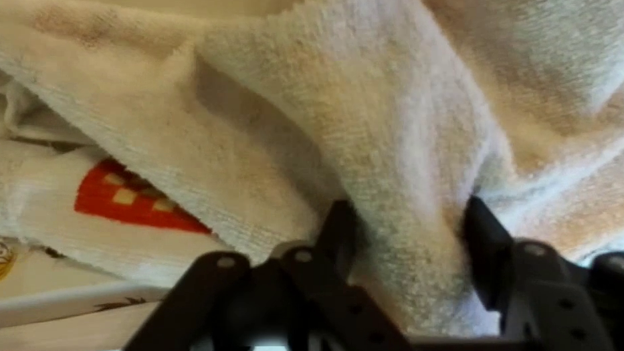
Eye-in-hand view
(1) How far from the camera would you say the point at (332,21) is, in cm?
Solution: about 14.4 centimeters
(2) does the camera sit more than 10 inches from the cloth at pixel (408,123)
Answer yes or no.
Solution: no
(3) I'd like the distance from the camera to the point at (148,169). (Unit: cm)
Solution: about 16.4 centimeters
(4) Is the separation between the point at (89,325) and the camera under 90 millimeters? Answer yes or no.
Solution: no
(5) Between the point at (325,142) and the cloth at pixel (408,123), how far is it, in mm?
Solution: about 26 millimeters
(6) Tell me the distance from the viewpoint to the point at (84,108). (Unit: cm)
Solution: about 16.2 centimeters
